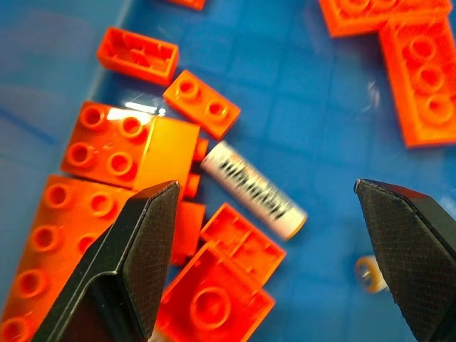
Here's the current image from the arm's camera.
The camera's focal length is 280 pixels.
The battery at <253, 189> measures 15 mm across.
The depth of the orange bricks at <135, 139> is 112 mm.
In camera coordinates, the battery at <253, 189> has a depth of 117 mm.
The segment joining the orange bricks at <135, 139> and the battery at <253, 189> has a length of 52 mm.
